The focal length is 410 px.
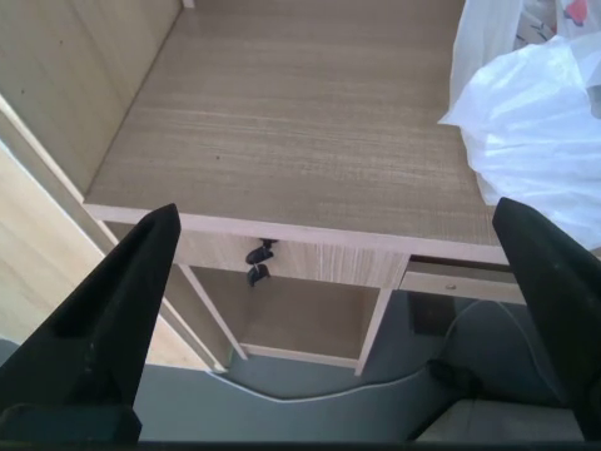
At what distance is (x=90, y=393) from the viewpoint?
0.08m

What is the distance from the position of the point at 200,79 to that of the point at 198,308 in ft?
1.34

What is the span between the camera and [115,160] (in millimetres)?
402

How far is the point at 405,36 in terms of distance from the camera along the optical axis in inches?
19.42

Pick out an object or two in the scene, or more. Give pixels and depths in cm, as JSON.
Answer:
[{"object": "bag", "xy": [579, 125], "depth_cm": 28.2}]

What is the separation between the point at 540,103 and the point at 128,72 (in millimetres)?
381

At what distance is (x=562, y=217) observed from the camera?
32.5 cm

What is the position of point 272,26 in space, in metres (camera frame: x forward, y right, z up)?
(0.502, -0.034, 0.242)

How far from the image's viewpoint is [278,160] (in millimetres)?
395

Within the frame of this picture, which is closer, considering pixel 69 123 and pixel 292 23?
pixel 69 123

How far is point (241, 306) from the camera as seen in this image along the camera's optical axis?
849mm

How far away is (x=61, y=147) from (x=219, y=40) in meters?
0.23

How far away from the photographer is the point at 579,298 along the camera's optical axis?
0.09 metres

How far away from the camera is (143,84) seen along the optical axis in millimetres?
456

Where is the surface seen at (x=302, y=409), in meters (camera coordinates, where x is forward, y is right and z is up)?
(0.926, 0.005, -0.419)

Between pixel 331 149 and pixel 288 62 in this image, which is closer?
pixel 331 149

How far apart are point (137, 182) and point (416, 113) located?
28.8 centimetres

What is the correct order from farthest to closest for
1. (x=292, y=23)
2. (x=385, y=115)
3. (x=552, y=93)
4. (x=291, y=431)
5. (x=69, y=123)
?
(x=291, y=431) → (x=292, y=23) → (x=385, y=115) → (x=69, y=123) → (x=552, y=93)
